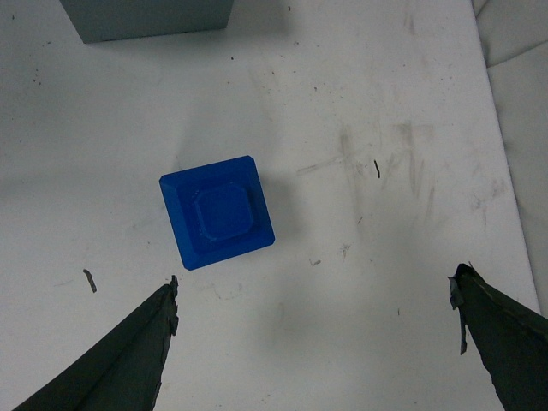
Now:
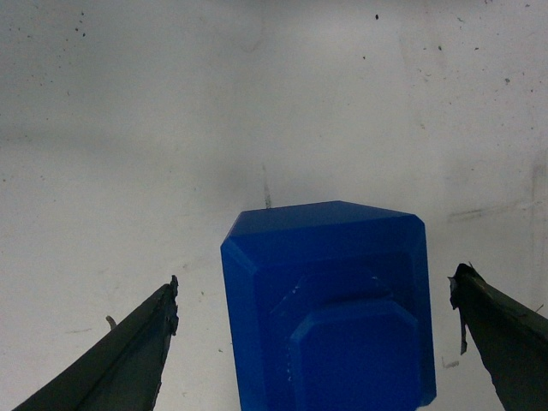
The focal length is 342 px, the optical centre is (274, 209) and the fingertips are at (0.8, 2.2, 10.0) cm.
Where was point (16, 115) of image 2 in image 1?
out of view
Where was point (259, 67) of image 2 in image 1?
[164, 94]
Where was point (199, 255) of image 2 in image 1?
[142, 218]
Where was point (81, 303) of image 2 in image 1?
[63, 263]
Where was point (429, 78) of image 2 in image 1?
[270, 91]
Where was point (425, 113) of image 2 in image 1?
[271, 111]
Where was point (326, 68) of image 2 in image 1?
[206, 91]
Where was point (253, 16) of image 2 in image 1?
[154, 64]
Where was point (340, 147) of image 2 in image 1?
[223, 138]
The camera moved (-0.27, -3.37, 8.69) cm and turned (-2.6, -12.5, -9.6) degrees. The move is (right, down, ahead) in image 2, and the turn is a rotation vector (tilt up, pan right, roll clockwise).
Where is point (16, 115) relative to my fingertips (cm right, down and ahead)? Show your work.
Same point in image 1: out of view, so can't triangulate
Depth by eye ≈ 13.2 cm
Right of the camera ≈ -10.1 cm
Down from the camera ≈ -3.7 cm
Offset = (right, down, depth) − fingertips = (-10.1, -3.7, 13.2) − (0.8, 2.2, 10.0) = (-10.9, -5.9, 3.2) cm
Between the fingers? no
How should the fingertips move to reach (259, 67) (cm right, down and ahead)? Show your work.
Same point in image 1: (164, 94)
Lens distortion: small
Without the rotation = (164, 94) rotated by (2.6, 12.5, 9.6) degrees = (262, 71)
Shift in y = 71 − 67 = 4 px, too small to triangulate
Depth by eye ≈ 14.0 cm
Right of the camera = (x − centre x) × depth ÷ focal length = (259 − 274) × 14.0 ÷ 342 = -0.6 cm
Down from the camera = (y − centre y) × depth ÷ focal length = (67 − 209) × 14.0 ÷ 342 = -5.8 cm
Offset = (right, down, depth) − fingertips = (-0.6, -5.8, 14.0) − (0.8, 2.2, 10.0) = (-1.4, -8.0, 4.0) cm
Between the fingers? no
